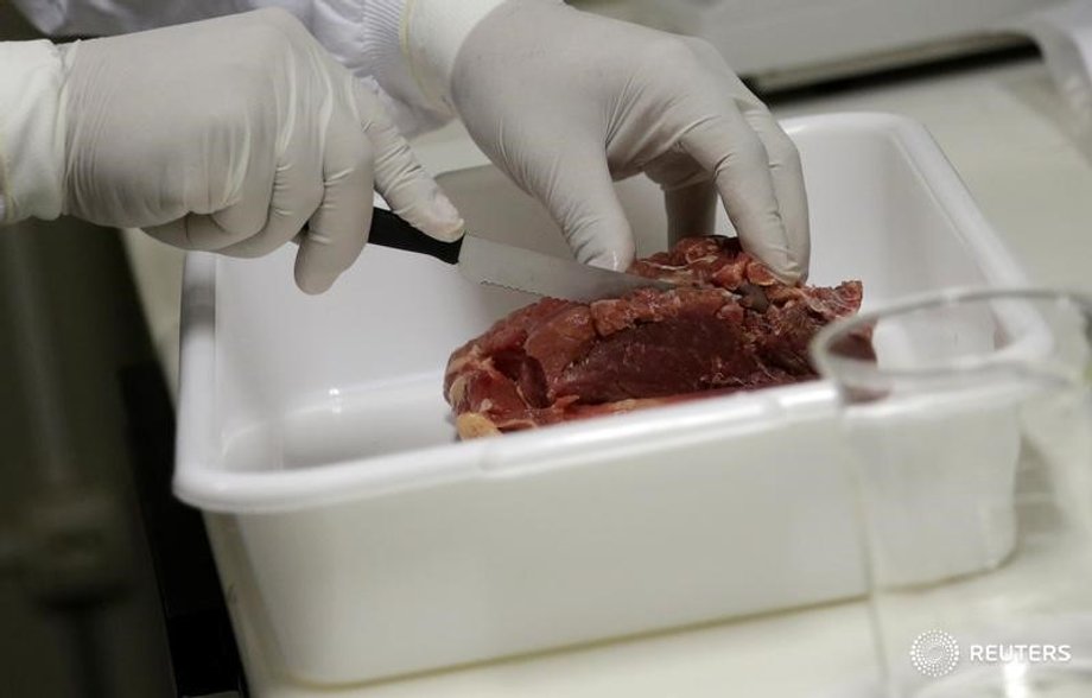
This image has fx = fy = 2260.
Measured across, the knife at [508, 262] comes to 0.018 metres.
Looking through the camera, the knife at [508, 262] is about 0.990 metres away.
The white latex glove at [236, 145] measures 0.104 metres across.
The maximum extent of the raw meat at [643, 343] is roughly 0.186 metres.
Looking at the rectangular container at [543, 500] and the raw meat at [643, 343], the camera sits closer to the rectangular container.
